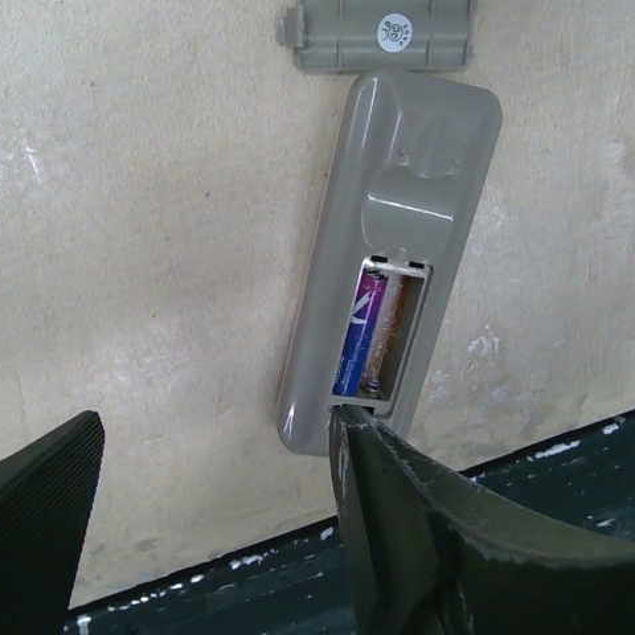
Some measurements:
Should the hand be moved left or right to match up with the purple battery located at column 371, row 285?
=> From what I can see, right.
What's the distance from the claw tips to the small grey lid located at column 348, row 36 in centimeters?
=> 12.2 centimetres away.
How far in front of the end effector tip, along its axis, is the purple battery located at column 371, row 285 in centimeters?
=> 5.1 centimetres forward.
